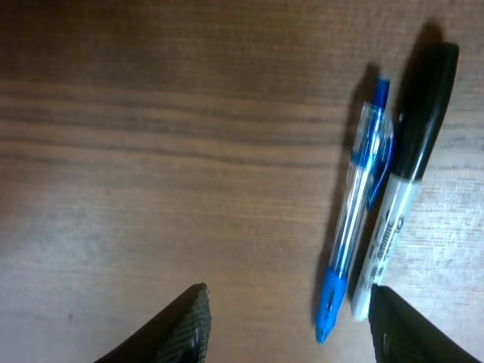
In the wrist camera view, aligning the jaws with the marker at column 426, row 107 takes a move of 2 inches to the right and 2 inches up.
Relative to the camera, the marker at column 426, row 107 sits at a depth of 5 inches.
